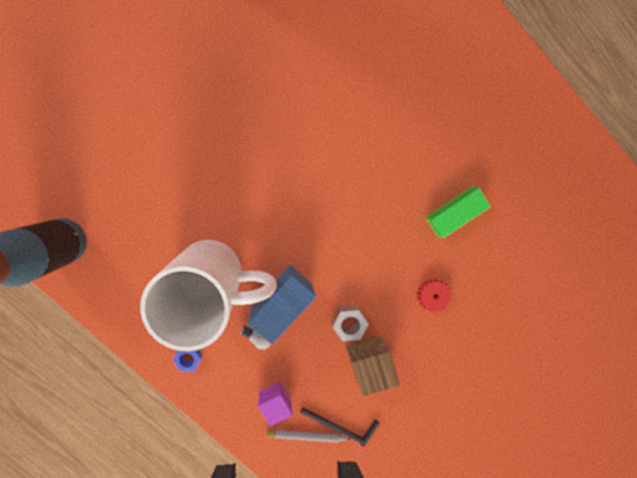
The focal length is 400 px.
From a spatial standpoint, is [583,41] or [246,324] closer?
[246,324]

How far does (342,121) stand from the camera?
399mm

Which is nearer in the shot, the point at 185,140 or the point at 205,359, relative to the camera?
the point at 185,140

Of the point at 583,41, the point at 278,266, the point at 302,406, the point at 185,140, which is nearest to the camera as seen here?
the point at 185,140

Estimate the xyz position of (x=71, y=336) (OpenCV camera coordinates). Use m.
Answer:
(-0.883, 0.346, 1.346)

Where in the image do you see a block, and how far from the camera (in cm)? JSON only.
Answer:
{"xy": [282, 305], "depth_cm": 37.7}

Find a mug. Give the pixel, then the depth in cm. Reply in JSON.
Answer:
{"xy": [195, 299], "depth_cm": 40.6}

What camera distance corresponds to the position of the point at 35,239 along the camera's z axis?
0.31 meters

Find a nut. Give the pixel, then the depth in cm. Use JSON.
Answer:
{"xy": [353, 331], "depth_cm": 42.9}

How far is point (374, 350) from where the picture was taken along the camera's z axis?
415 millimetres

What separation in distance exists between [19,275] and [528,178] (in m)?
0.48

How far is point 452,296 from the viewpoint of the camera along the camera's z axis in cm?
44.4

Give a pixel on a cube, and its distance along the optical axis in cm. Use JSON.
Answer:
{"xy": [275, 403], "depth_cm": 41.5}

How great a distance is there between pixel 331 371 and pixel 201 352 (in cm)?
14.5

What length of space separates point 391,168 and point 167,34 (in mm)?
252

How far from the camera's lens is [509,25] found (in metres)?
0.40

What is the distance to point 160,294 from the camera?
1.109 ft

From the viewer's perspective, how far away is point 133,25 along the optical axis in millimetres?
362

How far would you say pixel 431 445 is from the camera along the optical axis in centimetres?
47.4

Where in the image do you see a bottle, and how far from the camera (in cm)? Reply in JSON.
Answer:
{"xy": [23, 254], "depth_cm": 29.6}

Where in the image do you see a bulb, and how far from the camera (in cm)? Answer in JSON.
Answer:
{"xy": [254, 338], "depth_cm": 41.1}

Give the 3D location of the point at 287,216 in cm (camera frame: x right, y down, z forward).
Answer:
(-3.3, -2.3, 40.9)

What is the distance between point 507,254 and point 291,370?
0.26 meters
